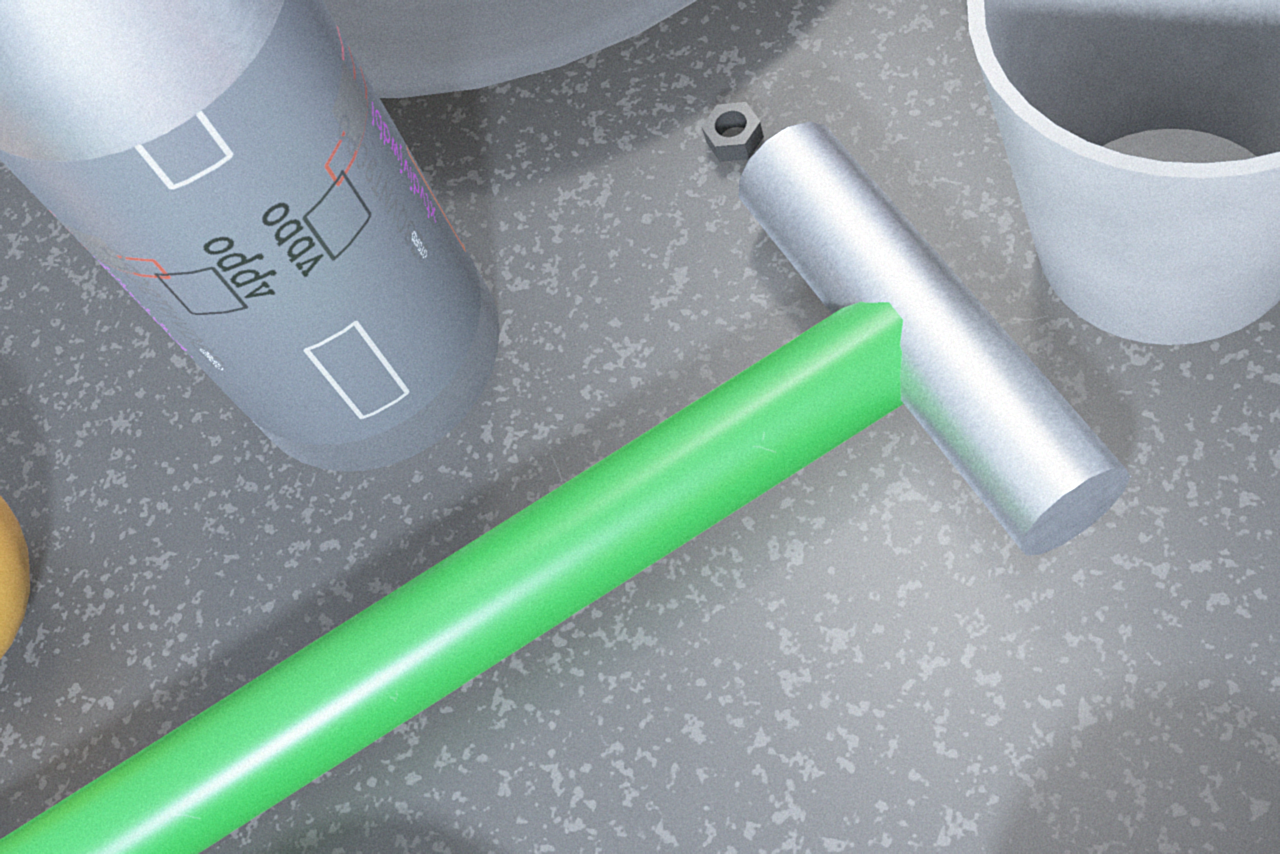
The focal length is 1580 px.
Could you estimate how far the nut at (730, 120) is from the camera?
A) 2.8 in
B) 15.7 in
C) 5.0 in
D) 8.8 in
B

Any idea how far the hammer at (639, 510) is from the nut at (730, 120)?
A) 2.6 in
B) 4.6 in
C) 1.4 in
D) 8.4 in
B

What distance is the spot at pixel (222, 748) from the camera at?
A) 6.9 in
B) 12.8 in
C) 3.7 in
B

